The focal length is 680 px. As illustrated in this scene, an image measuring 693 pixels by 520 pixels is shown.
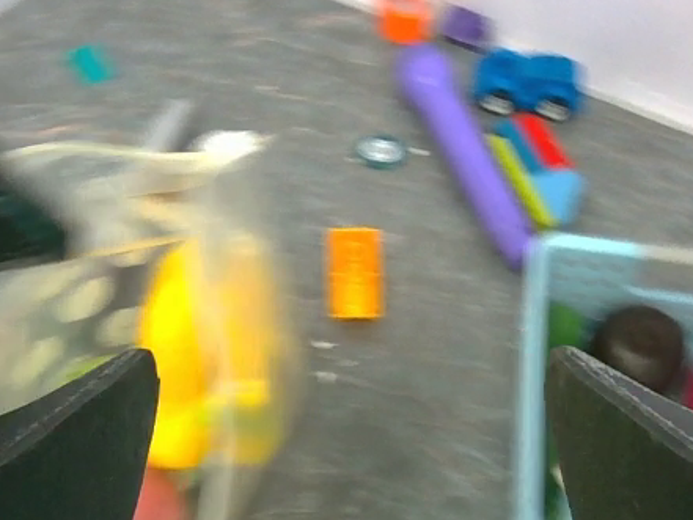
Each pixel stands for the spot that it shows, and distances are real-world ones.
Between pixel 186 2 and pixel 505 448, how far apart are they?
552mm

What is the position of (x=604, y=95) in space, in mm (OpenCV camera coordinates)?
(237, -151, 624)

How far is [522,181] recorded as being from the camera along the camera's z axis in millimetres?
514

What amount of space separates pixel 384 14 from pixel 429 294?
0.316 meters

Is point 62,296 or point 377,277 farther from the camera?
point 377,277

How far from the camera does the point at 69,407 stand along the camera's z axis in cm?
10.6

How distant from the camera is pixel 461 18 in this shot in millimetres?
658

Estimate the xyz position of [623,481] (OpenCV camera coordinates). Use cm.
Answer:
(4.3, 3.5, 10.4)

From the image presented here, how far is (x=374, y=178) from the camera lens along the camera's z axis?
561 mm

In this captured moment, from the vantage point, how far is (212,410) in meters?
0.281

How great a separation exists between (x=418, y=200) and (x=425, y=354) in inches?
5.53

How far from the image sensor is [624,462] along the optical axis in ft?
0.339

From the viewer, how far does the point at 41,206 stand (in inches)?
9.13

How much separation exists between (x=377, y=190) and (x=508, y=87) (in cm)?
15.1

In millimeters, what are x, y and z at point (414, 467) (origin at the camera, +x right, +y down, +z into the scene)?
(42, 128, 413)

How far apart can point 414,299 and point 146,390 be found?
360mm

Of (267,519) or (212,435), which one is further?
(267,519)

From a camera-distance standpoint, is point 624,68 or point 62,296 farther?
point 624,68

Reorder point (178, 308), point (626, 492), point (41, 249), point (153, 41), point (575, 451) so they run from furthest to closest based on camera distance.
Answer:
point (153, 41) > point (178, 308) > point (41, 249) > point (575, 451) > point (626, 492)

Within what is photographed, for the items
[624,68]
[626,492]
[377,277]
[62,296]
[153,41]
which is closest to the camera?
[626,492]

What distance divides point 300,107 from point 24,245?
0.411 m

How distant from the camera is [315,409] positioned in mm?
437

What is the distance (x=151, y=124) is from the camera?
602mm
